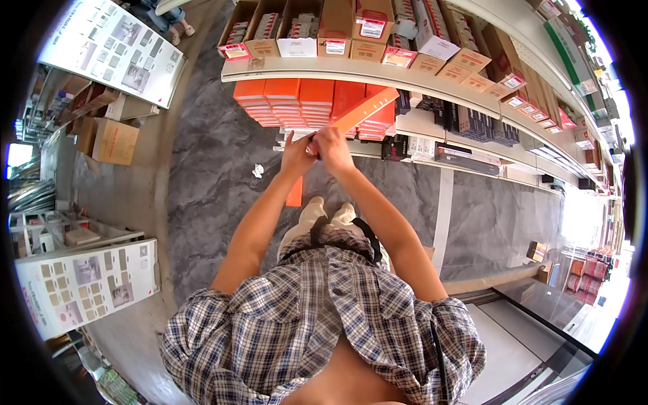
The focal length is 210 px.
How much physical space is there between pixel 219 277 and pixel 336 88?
0.627m

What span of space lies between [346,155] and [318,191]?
3.317 feet

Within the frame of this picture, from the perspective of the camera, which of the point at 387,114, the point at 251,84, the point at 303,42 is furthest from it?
the point at 387,114

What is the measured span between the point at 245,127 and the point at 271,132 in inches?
10.03

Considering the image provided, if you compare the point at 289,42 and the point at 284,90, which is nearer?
the point at 289,42

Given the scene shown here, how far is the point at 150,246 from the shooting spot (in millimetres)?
1426

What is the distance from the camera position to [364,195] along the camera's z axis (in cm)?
44.4

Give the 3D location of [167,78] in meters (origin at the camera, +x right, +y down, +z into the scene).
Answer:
(-1.527, -1.142, 1.340)

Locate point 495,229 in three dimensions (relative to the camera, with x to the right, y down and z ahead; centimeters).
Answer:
(172.4, 34.6, 151.6)

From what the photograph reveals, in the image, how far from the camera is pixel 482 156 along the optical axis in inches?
48.31

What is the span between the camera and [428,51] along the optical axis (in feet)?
1.203

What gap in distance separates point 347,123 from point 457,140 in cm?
74.7

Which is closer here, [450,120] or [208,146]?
[450,120]

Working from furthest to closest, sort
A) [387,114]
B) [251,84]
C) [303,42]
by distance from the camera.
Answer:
[387,114] > [251,84] > [303,42]

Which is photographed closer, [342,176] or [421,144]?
[342,176]

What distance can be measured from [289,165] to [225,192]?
114.7 cm

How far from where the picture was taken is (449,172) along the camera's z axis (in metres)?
1.461

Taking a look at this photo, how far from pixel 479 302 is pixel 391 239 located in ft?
6.263

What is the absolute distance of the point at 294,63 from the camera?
1.562 ft

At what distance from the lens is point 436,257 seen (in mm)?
1488

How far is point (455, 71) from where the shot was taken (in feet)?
1.336

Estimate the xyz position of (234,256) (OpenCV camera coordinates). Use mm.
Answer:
(-162, 112, 340)

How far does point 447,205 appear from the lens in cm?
145.9
